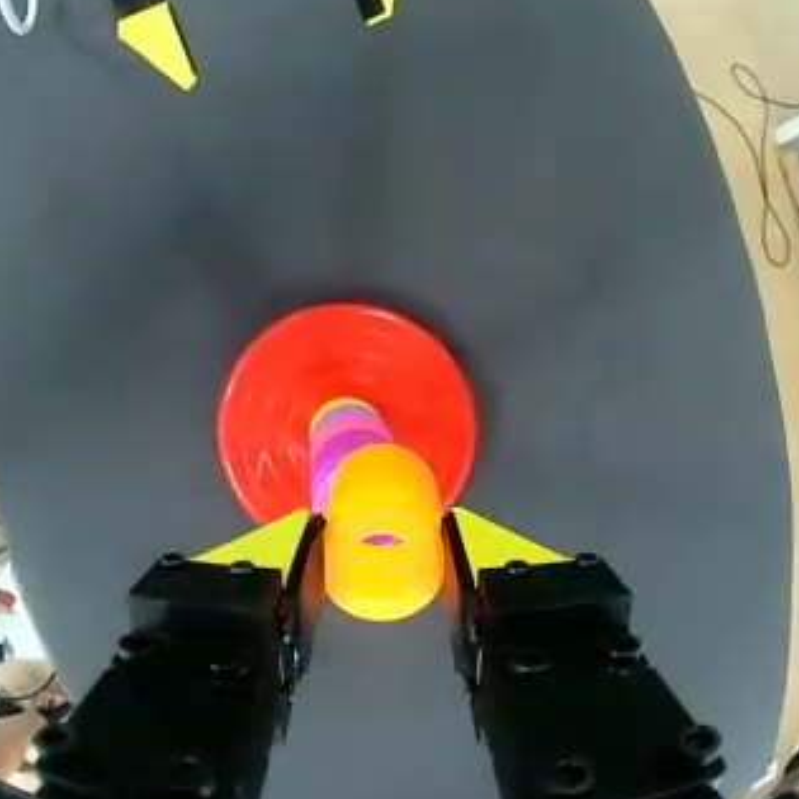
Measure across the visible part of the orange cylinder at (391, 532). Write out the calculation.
True size ≈ 2.8 cm
Endpoints: (325, 532), (440, 532)
Size in the image = 440 - 325 = 115 px
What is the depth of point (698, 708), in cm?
36.5
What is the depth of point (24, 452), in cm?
32.7
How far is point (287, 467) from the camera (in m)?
0.33
